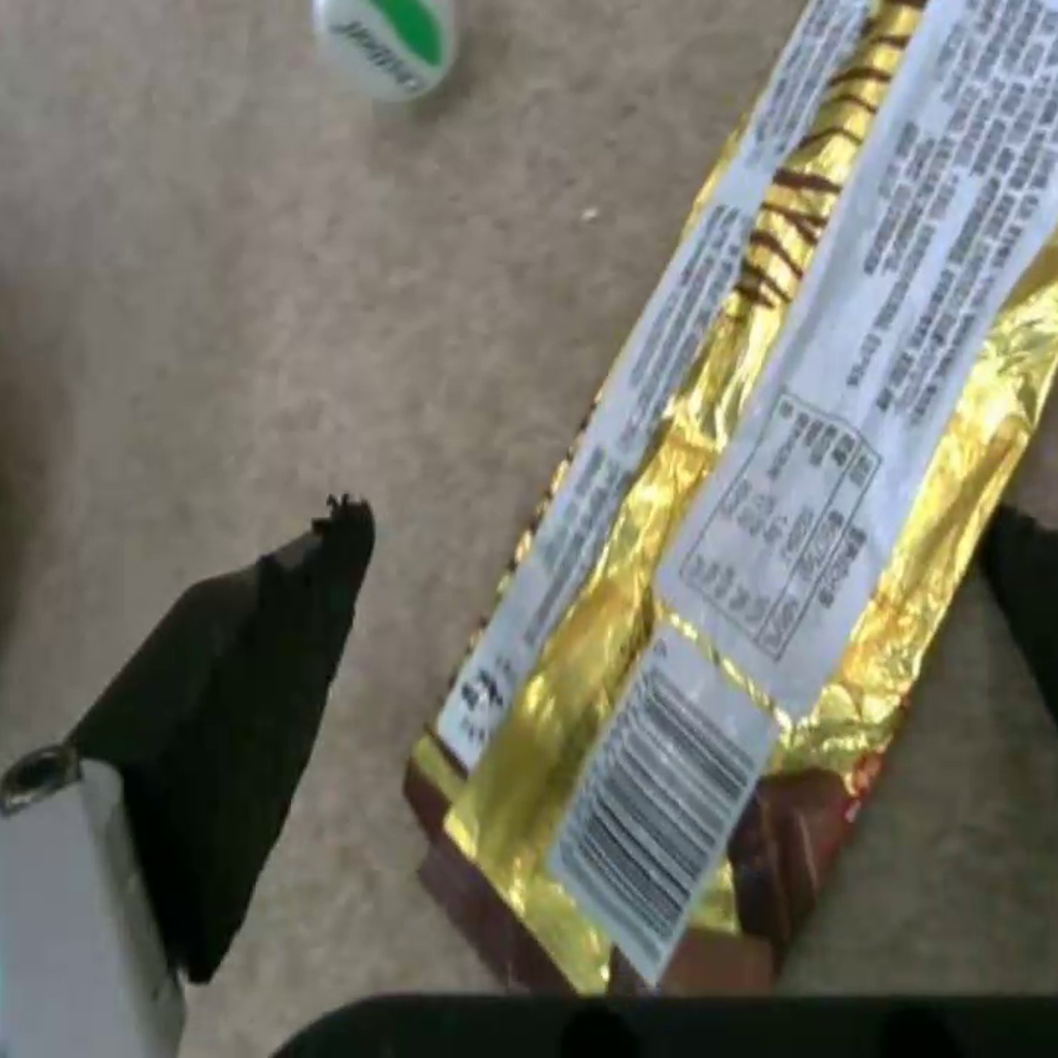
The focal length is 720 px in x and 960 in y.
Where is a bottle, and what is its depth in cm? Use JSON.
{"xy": [396, 46], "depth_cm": 18.1}
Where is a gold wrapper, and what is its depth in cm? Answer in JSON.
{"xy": [507, 810], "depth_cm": 13.3}
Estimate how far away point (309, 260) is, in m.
0.198
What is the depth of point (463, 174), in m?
0.180
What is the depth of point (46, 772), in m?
0.069
